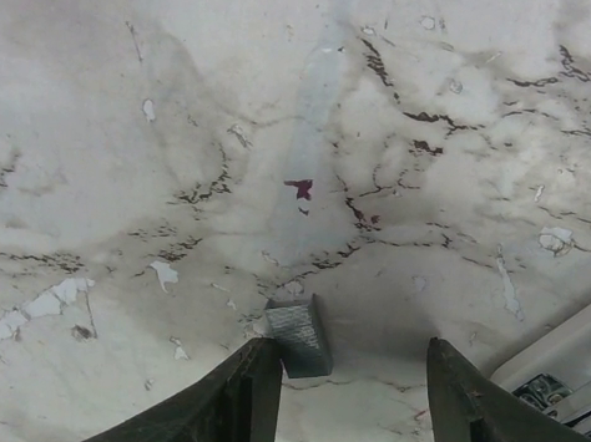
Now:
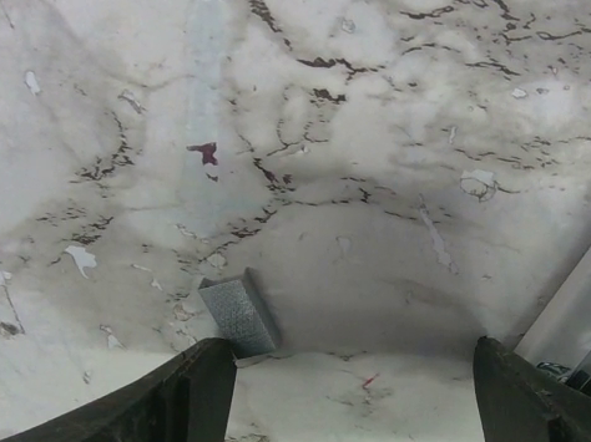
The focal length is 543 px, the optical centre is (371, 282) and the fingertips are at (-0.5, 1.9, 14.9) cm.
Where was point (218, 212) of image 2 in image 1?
[304, 243]
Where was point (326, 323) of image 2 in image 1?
[389, 354]
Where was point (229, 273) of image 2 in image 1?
[301, 299]
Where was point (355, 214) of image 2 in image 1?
[434, 257]
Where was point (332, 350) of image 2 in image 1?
[391, 381]
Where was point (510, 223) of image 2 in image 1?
[580, 279]
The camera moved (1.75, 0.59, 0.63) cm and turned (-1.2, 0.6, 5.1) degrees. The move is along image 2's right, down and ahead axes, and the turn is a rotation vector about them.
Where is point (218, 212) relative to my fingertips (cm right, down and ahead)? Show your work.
In image 1: (304, 243)
Lens distortion: small
With the camera's turn undone = (304, 243) rotated by (1.2, -0.6, -5.1) degrees = (294, 238)
Disparity in x = 294 - 218 = 76 px
Pixels from centre = 294 - 371 = -77 px
Depth = (focal length · move right - pixels from centre · move ahead) / disparity = (543 · 1.75 - (-77) · 0.63) / 76 = (950.25 - (-48.51)) / 76 = 998.76 / 76 = 13.1 cm
Right of the camera = (x - centre x) · depth / focal length = (218 - 371) · 13.1 / 543 = -3.7 cm
Down from the camera = (y - centre y) · depth / focal length = (212 - 282) · 13.1 / 543 = -1.7 cm
From the fingertips = (right, down, depth) - fingertips = (-3.7, -1.7, 13.1) - (-0.5, 1.9, 14.9) = (-3.2, -3.6, -1.8) cm
Between the fingers? no
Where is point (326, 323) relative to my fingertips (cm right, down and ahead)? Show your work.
In image 1: (389, 354)
Lens distortion: small
With the camera's turn undone = (389, 354) rotated by (1.2, -0.6, -5.1) degrees = (389, 341)
Disparity in x = 389 - 326 = 63 px
Pixels from centre = 389 - 371 = 18 px
Depth = (focal length · move right - pixels from centre · move ahead) / disparity = (543 · 1.75 - 18 · 0.63) / 63 = (950.25 - 11.34) / 63 = 938.91 / 63 = 14.9 cm
Right of the camera = (x - centre x) · depth / focal length = (326 - 371) · 14.9 / 543 = -1.2 cm
Down from the camera = (y - centre y) · depth / focal length = (323 - 282) · 14.9 / 543 = 1.1 cm
From the fingertips = (right, down, depth) - fingertips = (-1.2, 1.1, 14.9) - (-0.5, 1.9, 14.9) = (-0.7, -0.8, 0.0) cm
Between the fingers? maybe
